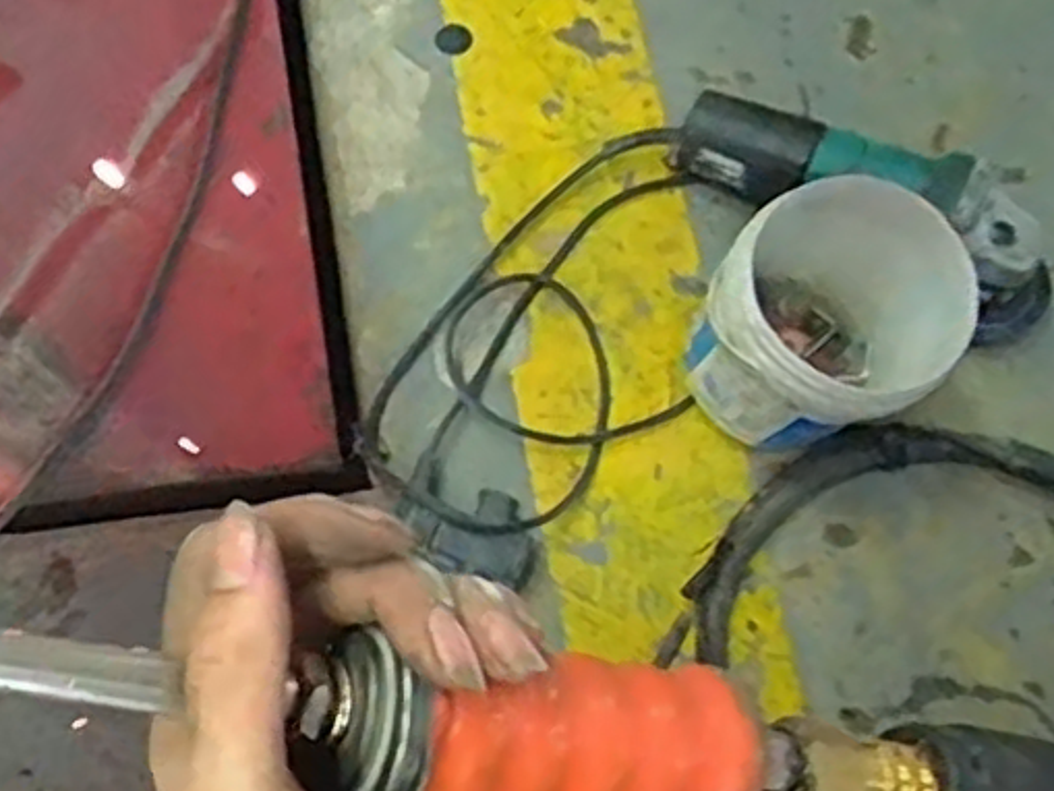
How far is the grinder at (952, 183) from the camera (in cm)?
82.9
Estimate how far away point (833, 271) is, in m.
0.698
